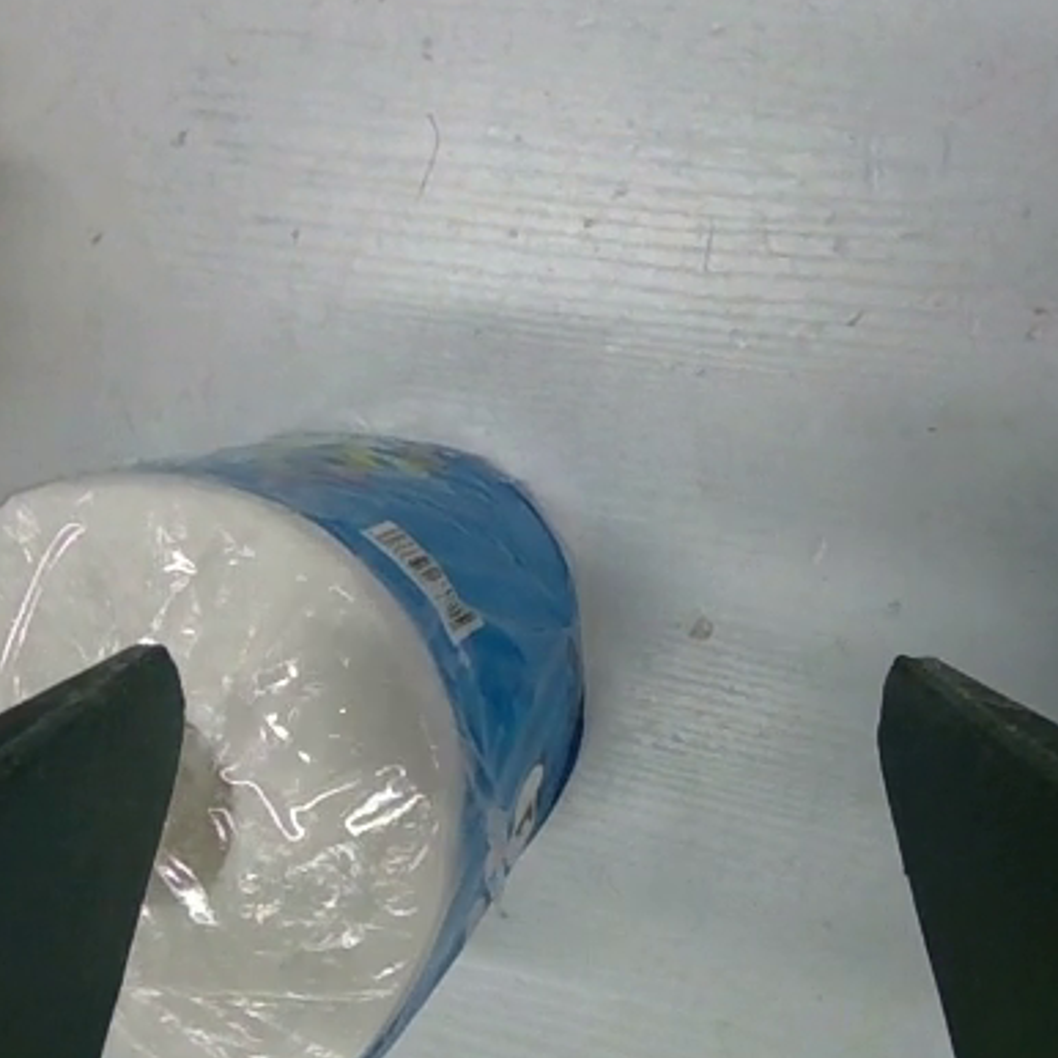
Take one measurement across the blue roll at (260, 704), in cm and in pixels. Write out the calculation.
Actual size ≈ 9.8 cm
Endpoints: (98, 476), (445, 965)
Size in pixels = √((445 - 98)² + (965 - 476)²) = 600 px
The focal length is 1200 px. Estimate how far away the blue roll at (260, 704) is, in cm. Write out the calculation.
Distance from the camera = focal length × actual size / size in pixels = 1200 × 9.8 / 600 = 19.6 cm
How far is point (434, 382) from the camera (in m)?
0.28
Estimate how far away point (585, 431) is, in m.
0.28
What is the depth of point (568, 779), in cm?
28.9
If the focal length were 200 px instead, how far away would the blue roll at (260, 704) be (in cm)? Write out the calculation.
Distance from the camera = focal length × actual size / size in pixels = 200 × 9.8 / 600 = 3.3 cm
